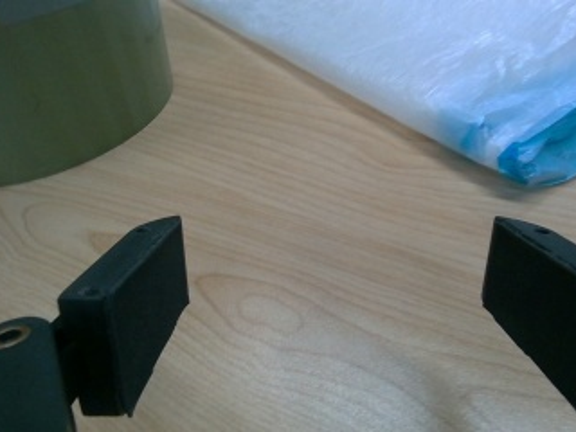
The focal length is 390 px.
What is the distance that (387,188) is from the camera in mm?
182

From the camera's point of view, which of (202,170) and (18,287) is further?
(202,170)

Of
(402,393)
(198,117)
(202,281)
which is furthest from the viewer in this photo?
(198,117)

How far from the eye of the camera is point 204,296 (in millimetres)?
151

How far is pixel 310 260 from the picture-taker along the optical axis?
0.158m

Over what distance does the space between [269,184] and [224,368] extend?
0.291ft

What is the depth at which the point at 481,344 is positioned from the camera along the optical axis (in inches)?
5.13

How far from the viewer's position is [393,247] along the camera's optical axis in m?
0.159

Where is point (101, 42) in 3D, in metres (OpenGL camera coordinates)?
(-0.088, 0.082, -0.186)

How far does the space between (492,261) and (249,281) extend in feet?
0.293

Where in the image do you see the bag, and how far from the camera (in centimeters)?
(459, 62), 22.3 centimeters

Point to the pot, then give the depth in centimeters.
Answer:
(27,89), 17.5 centimeters

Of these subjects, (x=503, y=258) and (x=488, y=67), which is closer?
(x=503, y=258)

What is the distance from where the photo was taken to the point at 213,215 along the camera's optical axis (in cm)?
17.8

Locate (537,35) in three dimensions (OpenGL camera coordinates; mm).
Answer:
(147, 106, -224)

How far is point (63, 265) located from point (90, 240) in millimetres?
15

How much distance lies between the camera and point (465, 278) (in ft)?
0.485

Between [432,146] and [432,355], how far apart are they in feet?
0.369

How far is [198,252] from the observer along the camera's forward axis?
0.539 feet
